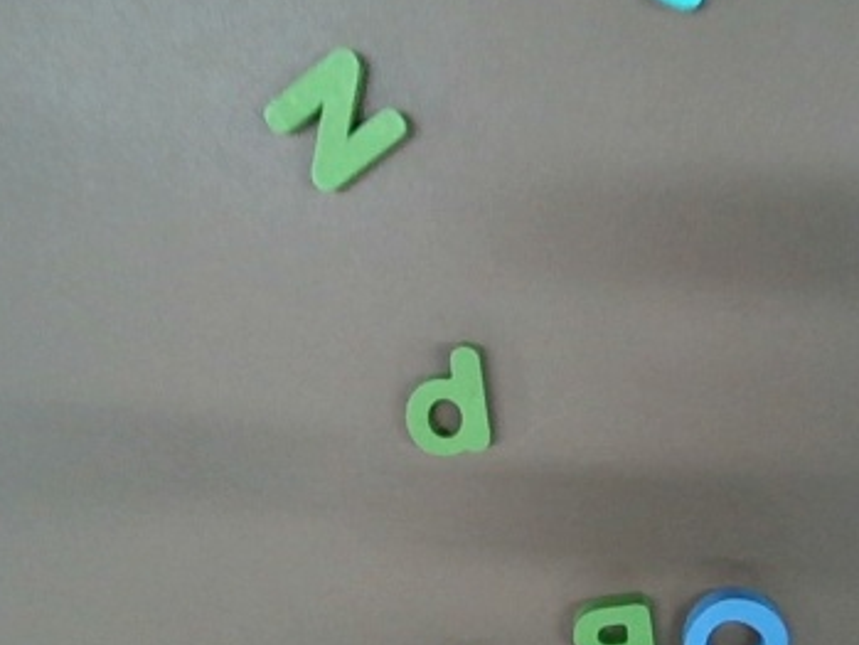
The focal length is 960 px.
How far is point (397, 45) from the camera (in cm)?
26.8
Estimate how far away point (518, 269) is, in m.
0.281
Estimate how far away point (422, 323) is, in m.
0.285
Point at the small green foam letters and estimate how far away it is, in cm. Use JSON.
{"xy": [456, 402], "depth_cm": 28.4}
